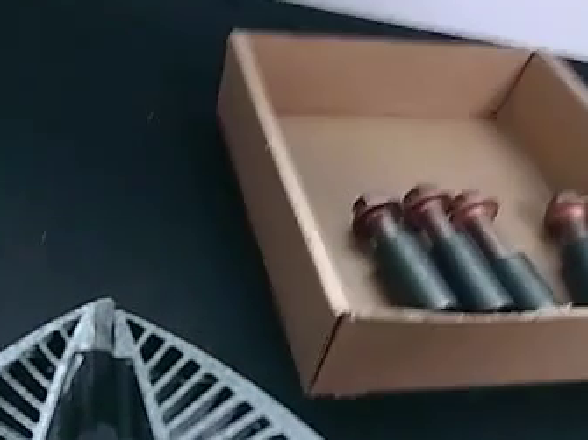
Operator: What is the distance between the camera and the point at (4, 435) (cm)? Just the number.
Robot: 9.5
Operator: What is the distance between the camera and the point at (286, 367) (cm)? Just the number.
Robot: 29.4
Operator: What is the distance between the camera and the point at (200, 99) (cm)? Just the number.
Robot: 39.4
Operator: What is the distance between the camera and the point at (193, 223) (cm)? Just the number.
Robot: 33.1
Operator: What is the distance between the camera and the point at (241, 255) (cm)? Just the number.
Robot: 32.7
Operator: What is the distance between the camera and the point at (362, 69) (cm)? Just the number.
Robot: 40.5
